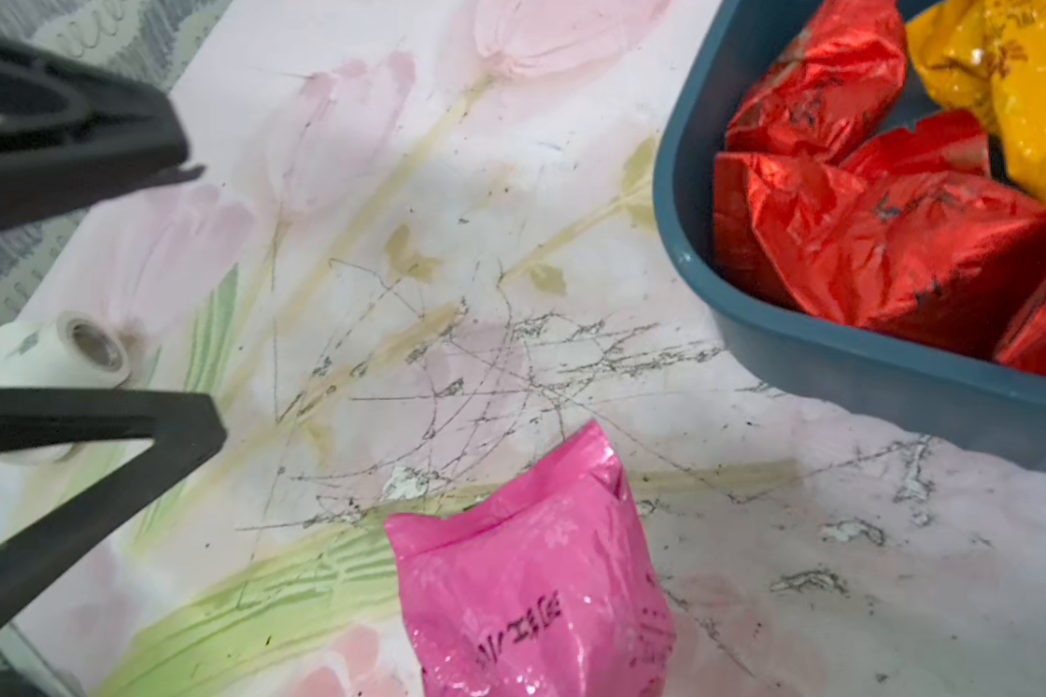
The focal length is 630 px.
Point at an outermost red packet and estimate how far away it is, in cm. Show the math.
Pixel: (811, 111)
Endpoints: (794, 38), (887, 111)
Span in pixels = √((887 - 794)² + (111 - 38)²) = 118 px
Physical span ≈ 3.6 cm
Depth = focal length × physical span / span in pixels = 630 × 3.6 / 118 = 19.2 cm
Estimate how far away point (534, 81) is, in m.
0.298
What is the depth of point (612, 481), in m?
0.117
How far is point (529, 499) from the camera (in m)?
0.120
